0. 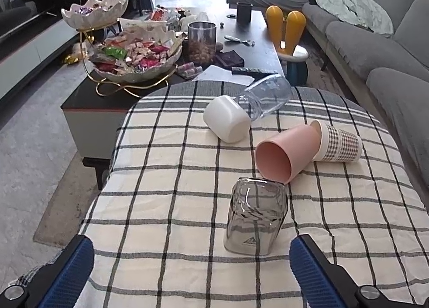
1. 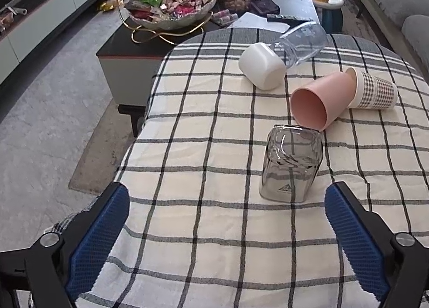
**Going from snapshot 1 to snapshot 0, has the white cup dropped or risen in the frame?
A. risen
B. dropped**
B. dropped

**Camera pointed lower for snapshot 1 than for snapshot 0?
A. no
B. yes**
B. yes

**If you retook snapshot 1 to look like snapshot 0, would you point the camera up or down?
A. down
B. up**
B. up

